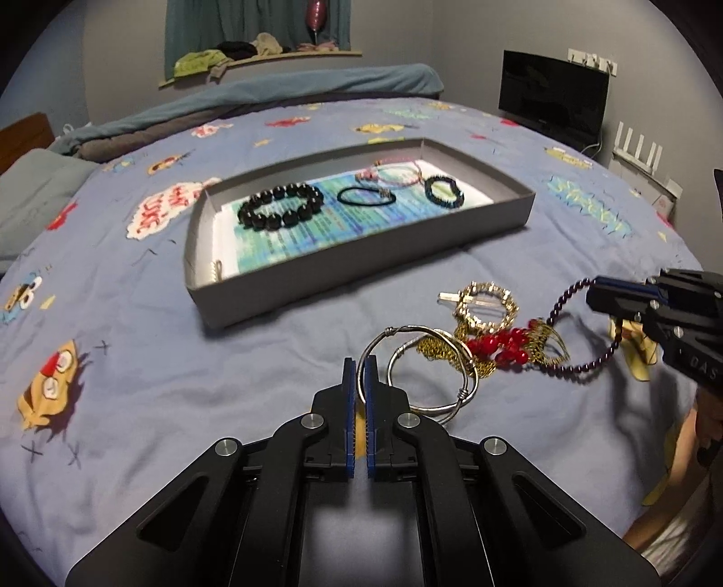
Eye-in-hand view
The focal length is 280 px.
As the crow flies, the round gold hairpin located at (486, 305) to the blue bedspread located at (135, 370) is 23.3 cm.
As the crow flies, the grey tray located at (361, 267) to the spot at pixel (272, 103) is 107.8 cm.
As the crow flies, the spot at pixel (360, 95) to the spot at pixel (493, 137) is 72.2 cm.
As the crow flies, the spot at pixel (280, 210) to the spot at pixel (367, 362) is 20.8 cm.
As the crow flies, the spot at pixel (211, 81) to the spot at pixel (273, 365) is 231.1 cm.
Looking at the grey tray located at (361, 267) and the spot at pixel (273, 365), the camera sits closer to the spot at pixel (273, 365).
